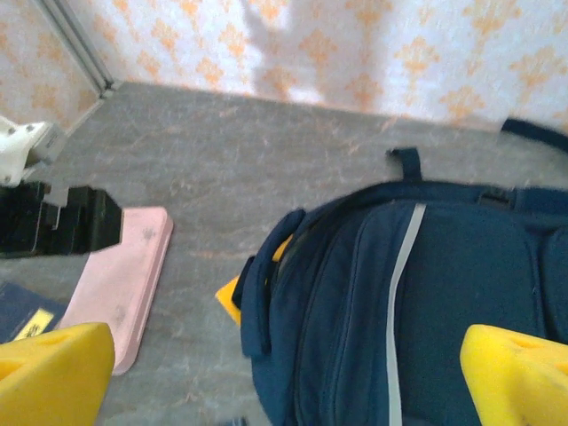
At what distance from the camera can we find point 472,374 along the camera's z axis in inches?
3.51

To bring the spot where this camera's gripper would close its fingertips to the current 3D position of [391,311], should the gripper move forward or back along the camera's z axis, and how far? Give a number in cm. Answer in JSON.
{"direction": "forward", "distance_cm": 19.2}

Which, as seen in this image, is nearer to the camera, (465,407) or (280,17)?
(465,407)

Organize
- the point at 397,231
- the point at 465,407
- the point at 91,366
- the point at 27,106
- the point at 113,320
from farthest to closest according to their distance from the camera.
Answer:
the point at 27,106, the point at 113,320, the point at 397,231, the point at 465,407, the point at 91,366

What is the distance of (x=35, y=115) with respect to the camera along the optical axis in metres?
0.66

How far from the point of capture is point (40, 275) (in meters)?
0.46

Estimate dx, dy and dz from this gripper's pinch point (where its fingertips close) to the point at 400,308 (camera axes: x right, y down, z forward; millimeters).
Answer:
(96, 48, 200)

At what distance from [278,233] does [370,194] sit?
0.11m

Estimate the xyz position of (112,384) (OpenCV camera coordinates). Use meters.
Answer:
(-0.186, 0.185, 0.364)

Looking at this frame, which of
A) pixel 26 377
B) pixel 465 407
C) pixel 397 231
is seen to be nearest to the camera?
pixel 26 377

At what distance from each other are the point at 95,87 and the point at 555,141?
0.85 meters

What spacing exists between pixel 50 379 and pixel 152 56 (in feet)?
2.31

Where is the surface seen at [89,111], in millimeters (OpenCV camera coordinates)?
(-400, -199, 693)

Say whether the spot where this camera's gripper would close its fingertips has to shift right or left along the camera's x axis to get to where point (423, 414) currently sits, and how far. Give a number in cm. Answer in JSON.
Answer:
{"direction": "right", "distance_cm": 10.0}

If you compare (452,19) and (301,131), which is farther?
(301,131)

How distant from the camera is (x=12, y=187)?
0.28m

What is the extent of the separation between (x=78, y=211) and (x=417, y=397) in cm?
31.4

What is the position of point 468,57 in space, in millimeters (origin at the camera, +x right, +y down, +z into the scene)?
(233, -197, 444)

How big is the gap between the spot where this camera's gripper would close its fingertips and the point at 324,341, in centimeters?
20.9

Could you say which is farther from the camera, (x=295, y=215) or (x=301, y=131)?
(x=301, y=131)

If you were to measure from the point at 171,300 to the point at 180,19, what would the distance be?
0.45m

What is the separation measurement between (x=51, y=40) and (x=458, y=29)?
2.320ft

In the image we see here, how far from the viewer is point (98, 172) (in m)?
0.56

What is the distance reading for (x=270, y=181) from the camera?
50.1 centimetres

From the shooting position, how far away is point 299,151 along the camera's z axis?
0.53 m

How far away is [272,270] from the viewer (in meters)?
0.33

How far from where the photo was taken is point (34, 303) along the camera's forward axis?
1.386ft
